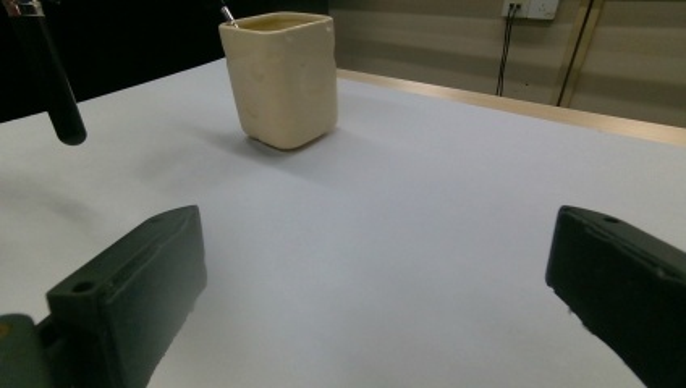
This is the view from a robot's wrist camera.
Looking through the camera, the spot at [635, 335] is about 67 millimetres away.
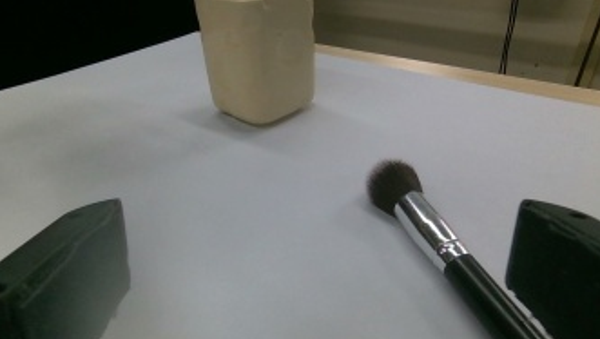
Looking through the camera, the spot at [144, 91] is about 454 millimetres away.
